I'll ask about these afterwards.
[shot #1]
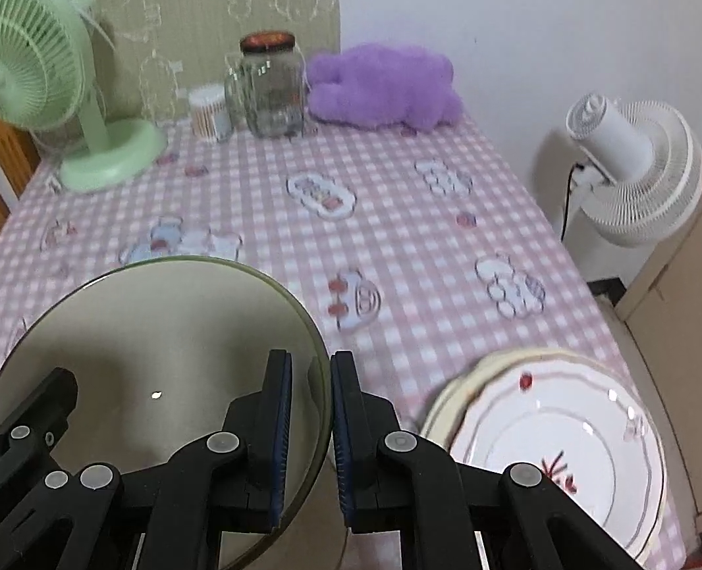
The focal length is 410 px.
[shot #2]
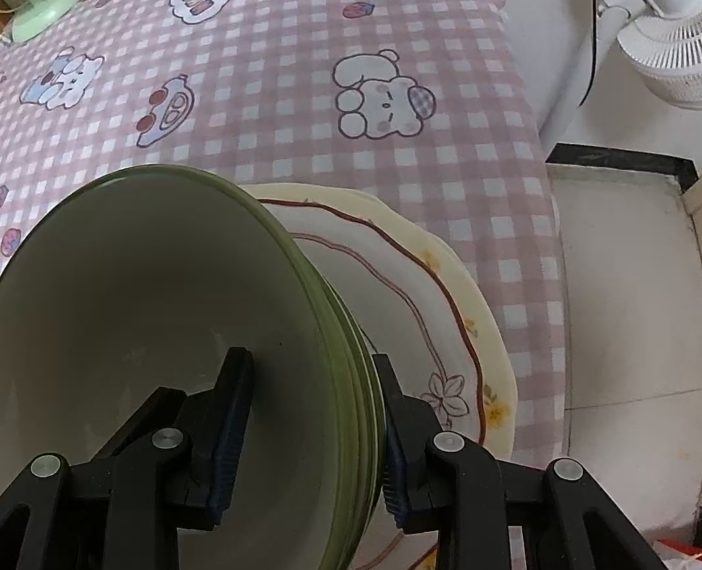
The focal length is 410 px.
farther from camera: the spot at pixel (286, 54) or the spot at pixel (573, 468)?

The spot at pixel (286, 54) is farther.

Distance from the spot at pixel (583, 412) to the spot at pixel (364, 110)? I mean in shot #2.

90.2 cm or so.

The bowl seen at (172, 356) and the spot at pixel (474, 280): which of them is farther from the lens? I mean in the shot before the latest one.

The spot at pixel (474, 280) is deeper.

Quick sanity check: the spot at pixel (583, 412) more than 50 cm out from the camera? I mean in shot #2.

Yes

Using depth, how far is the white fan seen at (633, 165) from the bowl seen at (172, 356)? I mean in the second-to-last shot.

roughly 71.7 cm

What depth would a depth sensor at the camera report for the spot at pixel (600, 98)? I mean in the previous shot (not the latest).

51.3 cm, roughly.

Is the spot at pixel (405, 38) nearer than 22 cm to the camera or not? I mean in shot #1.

No

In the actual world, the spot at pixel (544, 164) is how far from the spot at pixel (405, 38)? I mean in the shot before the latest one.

I get 43.0 cm.

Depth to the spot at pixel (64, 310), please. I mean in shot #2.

Maybe 10.8 cm.

